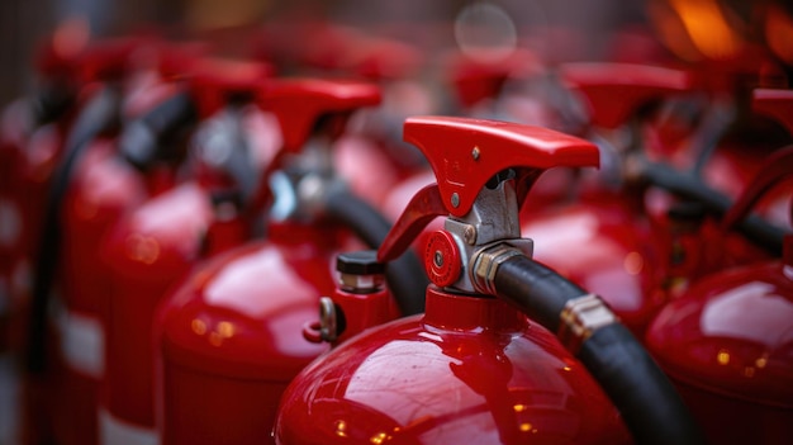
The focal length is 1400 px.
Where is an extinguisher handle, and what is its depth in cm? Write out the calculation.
Position in the image: (476, 166)
Endpoints: (378, 252), (585, 141)
Size in pixels = sqrt((585 - 378)**2 + (252 - 141)**2) = 235 px
Physical size ~ 12.2 cm
Distance = focal length * physical size / size in pixels = 1400 * 12.2 / 235 = 72.7 cm
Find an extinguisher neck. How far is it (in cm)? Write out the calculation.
Position in the image: (471, 312)
Endpoints: (426, 306), (527, 321)
Size in pixels = sqrt((527 - 426)**2 + (321 - 306)**2) = 102 px
Physical size ~ 5.4 cm
Distance = focal length * physical size / size in pixels = 1400 * 5.4 / 102 = 74.1 cm
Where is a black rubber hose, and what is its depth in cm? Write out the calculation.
Position in the image: (51, 223)
Endpoints: (28, 370), (107, 86)
Size in pixels = sqrt((107 - 28)**2 + (370 - 86)**2) = 295 px
Physical size ~ 28.7 cm
Distance = focal length * physical size / size in pixels = 1400 * 28.7 / 295 = 136.2 cm
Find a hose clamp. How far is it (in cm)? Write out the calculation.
Position in the image: (583, 321)
Endpoints: (560, 341), (604, 302)
Size in pixels = sqrt((604 - 560)**2 + (341 - 302)**2) = 59 px
Physical size ~ 2.8 cm
Distance = focal length * physical size / size in pixels = 1400 * 2.8 / 59 = 66.4 cm
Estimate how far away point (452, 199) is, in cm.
73.6
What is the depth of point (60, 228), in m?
1.350
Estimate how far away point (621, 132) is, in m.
1.094
